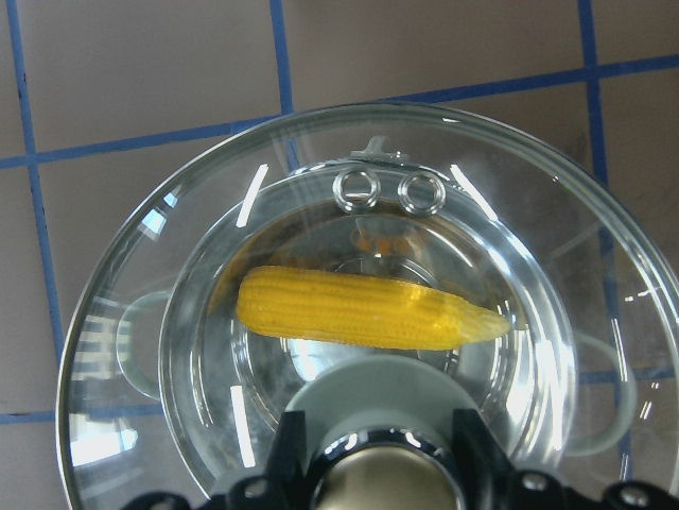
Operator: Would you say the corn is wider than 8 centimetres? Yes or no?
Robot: no
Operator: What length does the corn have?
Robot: about 13.9 centimetres
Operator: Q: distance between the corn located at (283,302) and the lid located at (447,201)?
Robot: about 9.3 centimetres
